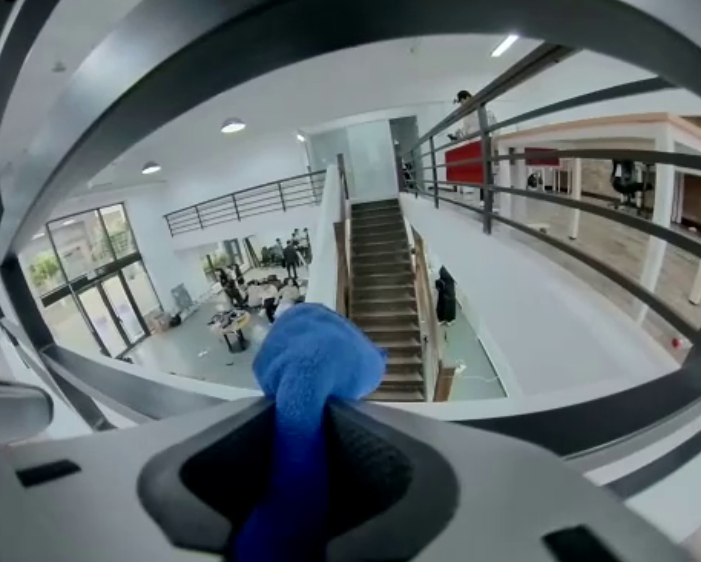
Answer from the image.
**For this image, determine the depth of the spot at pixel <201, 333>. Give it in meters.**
Roughly 5.668 meters.

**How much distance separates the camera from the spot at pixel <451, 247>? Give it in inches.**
Roughly 83.6 inches.

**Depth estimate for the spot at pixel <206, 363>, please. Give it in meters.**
Roughly 4.518 meters.

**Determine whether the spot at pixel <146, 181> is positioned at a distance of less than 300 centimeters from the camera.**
No.

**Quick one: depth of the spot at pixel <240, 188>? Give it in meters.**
Roughly 6.014 meters.

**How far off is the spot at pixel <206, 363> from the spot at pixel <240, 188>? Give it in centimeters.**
Roughly 497.9 centimeters.

